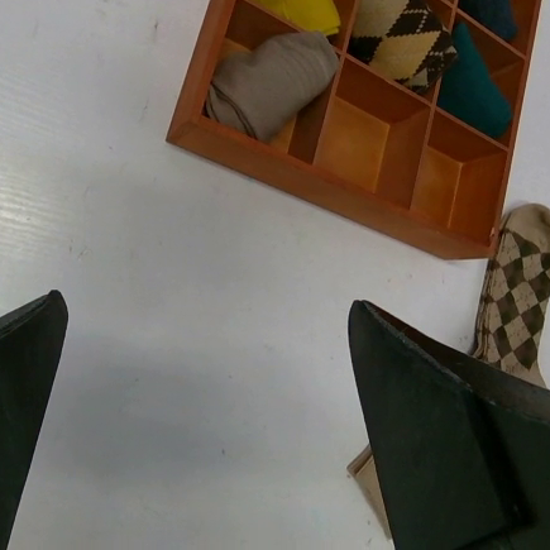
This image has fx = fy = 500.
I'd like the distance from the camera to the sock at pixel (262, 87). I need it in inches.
About 12 in from the camera.
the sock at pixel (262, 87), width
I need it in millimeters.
Around 50 mm across.
